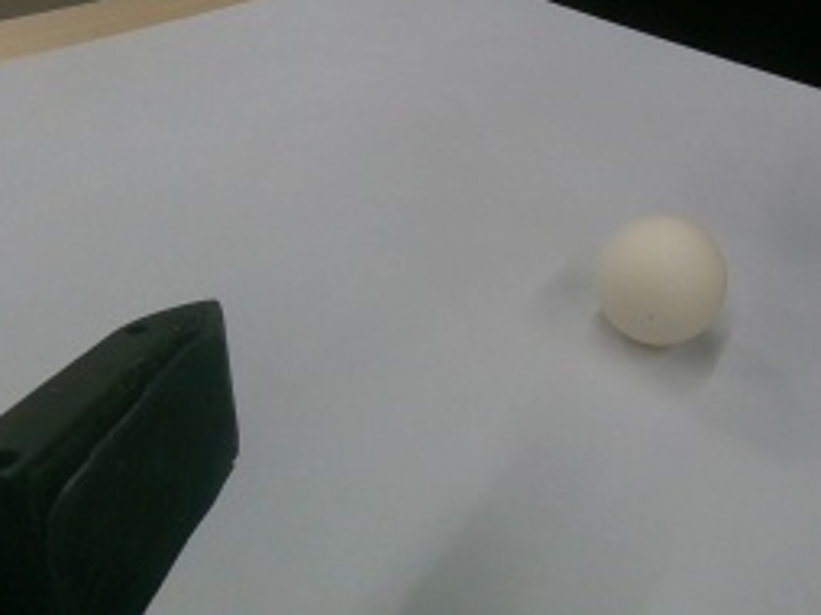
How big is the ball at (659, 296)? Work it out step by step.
Physical span ≈ 4.0 cm
Edge pixels: (659, 215), (659, 347)
Span in the image = 347 − 215 = 132 px
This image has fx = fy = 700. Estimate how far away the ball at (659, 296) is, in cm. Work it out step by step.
Depth = focal length × physical span ÷ span in the image = 700 × 4.0 ÷ 132 = 21.2 cm
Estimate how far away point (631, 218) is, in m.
0.286
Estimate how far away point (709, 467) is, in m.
0.194
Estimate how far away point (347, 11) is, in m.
0.426
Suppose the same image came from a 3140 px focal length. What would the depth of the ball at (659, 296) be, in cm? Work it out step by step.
Depth = focal length × physical span ÷ span in the image = 3140 × 4.0 ÷ 132 = 95.2 cm
